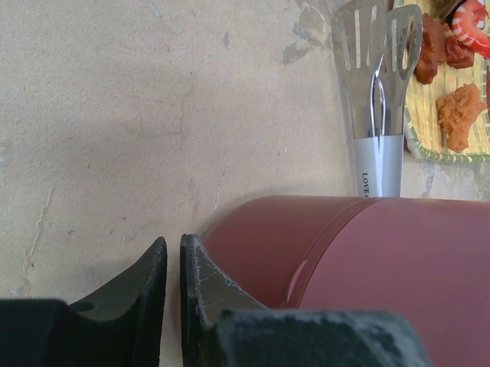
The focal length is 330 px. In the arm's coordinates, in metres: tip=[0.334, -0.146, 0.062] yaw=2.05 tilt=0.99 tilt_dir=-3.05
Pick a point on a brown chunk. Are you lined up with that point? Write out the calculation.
Brown chunk: at (460, 106)
Going straight down, the gripper lands at: (137, 230)
Gap right in the picture ≈ 0.344 m
Gap up in the picture ≈ 0.119 m
Picture right, in the arm's axes = (cos(yaw), sin(yaw)) = (cos(2.05), sin(2.05)) = (-0.461, 0.887)
Picture up, in the arm's axes = (-sin(yaw), cos(yaw)) = (-0.887, -0.461)
Move = gap right * picture right + gap up * picture up = 0.344 * (-0.461, 0.887) + 0.119 * (-0.887, -0.461) = (-0.264, 0.250) m
Goal = tip + move = (0.334, -0.146) + (-0.264, 0.250) = (0.070, 0.104) m
Length of the move = sqrt((-0.264)^2 + 0.250^2) = 0.364 m
Lined up (within 0.02 m)? 0.364 >= 0.02, so no
